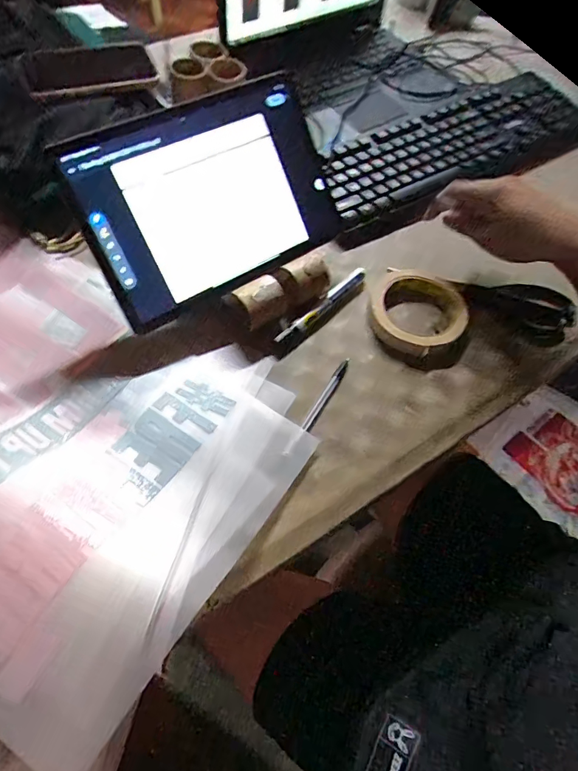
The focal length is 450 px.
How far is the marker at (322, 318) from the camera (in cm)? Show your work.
Opposite edges: (271, 354), (365, 272)
True span across the view ≈ 12.7 cm
Apparent span = √((365 - 271)² + (354 - 272)²) = 125 px
Depth = focal length × true span / apparent span = 450 × 12.7 / 125 = 45.7 cm
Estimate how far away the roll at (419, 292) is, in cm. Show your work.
Opposite edges: (367, 319), (469, 319)
True span across the view ≈ 10.5 cm
Apparent span = 469 - 367 = 102 px
Depth = focal length × true span / apparent span = 450 × 10.5 / 102 = 46.3 cm
